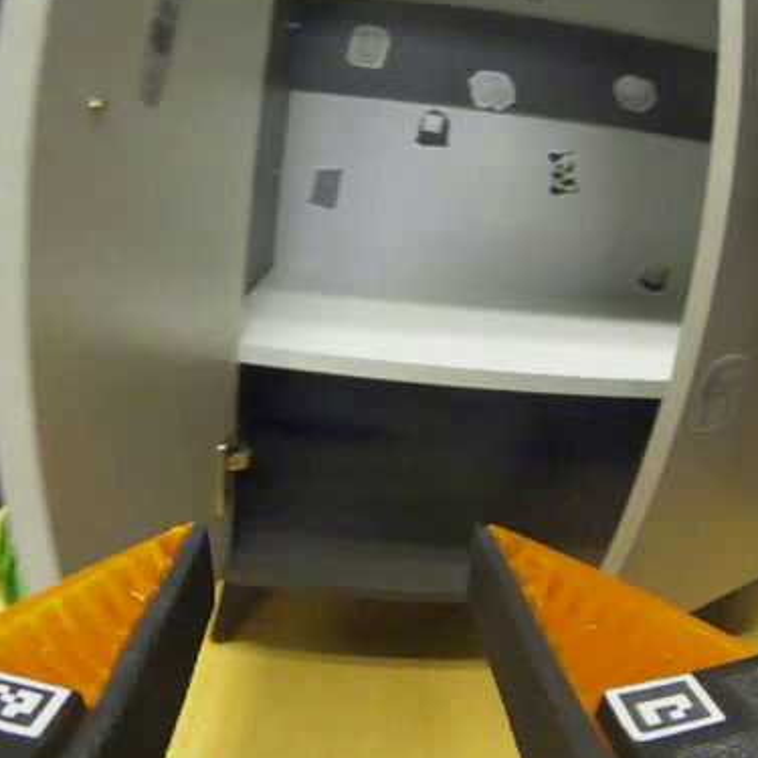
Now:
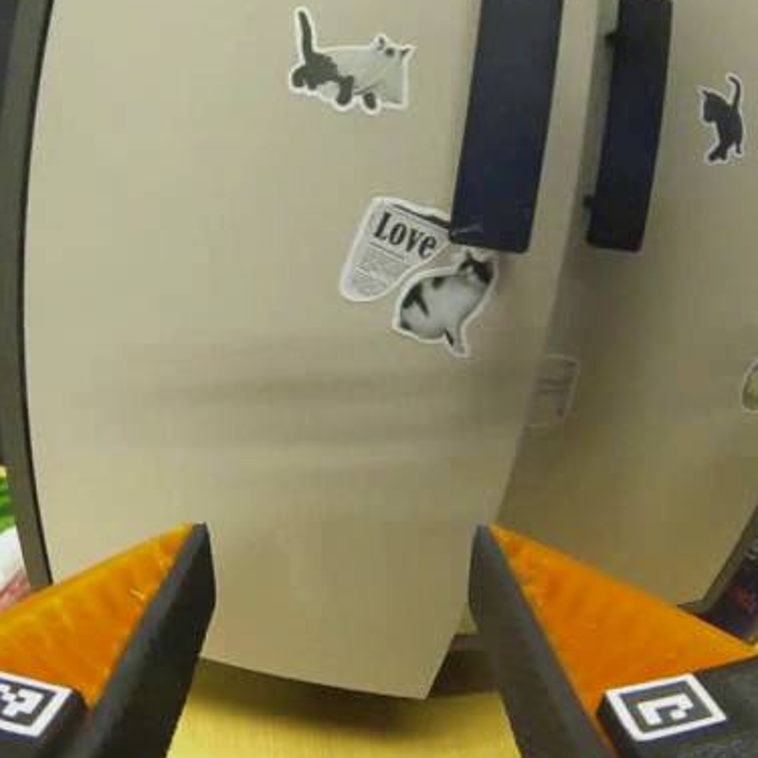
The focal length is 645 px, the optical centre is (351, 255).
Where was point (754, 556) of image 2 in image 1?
out of view
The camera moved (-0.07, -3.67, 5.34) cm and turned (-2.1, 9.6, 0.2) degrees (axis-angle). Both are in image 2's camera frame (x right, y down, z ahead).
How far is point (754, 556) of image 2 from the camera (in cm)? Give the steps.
Match in image 1: out of view, so can't triangulate
Estimated depth ≈ 44.6 cm
